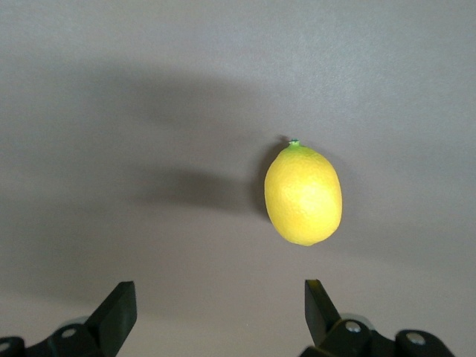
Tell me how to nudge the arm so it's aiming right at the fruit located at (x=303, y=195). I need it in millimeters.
Right 59 mm and up 42 mm
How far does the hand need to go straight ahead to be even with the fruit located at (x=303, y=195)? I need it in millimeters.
58 mm
